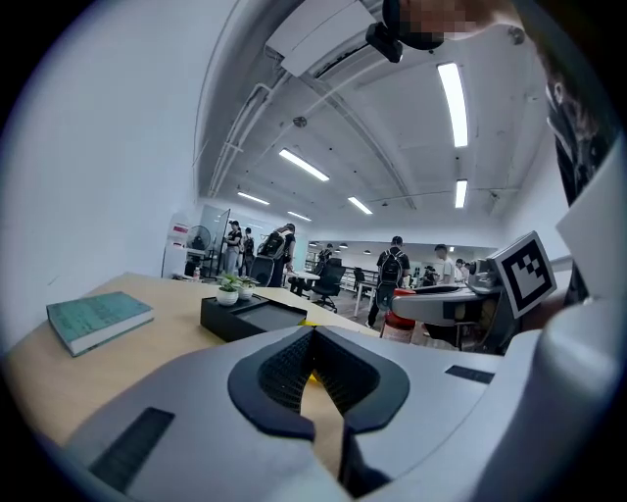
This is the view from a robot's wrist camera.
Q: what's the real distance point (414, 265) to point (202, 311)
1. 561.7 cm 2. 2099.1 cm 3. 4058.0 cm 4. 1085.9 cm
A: 1
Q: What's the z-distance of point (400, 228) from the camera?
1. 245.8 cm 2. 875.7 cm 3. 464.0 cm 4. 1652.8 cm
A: 3
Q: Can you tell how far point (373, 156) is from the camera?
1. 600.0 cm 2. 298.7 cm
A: 2
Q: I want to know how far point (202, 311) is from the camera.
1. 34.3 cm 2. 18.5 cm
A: 1
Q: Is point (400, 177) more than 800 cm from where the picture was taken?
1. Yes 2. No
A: 2
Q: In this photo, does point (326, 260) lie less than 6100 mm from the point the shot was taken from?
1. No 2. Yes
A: 2
